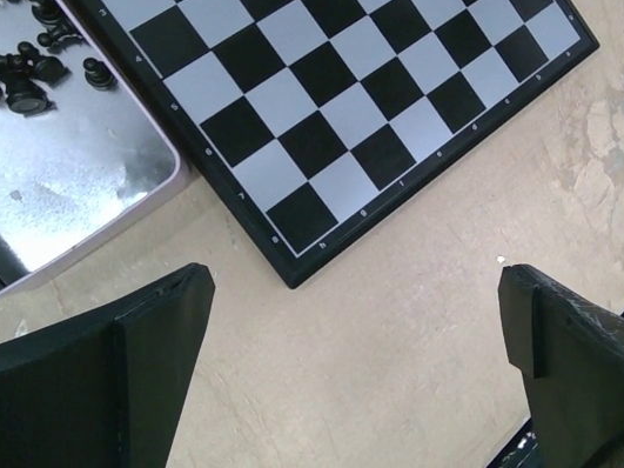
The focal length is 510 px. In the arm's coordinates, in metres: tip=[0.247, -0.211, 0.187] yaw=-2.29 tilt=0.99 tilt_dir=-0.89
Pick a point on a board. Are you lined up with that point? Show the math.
Board: pixel (330, 35)
Spot straight below the gripper: (307, 269)
Gap right in the picture ≈ 0.010 m
Gap up in the picture ≈ 0.144 m
Picture right, in the arm's axes = (cos(yaw), sin(yaw)) = (cos(-2.29), sin(-2.29)) = (-0.659, -0.752)
Picture up, in the arm's axes = (-sin(yaw), cos(yaw)) = (0.752, -0.659)
Move = gap right * picture right + gap up * picture up = 0.010 * (-0.659, -0.752) + 0.144 * (0.752, -0.659) = (0.102, -0.102) m
Target = tip + move = (0.247, -0.211) + (0.102, -0.102) = (0.349, -0.313) m
Distance to move = sqrt(0.102^2 + (-0.102)^2) = 0.144 m
Lined up (within 0.02 m)? 0.144 >= 0.02, so no
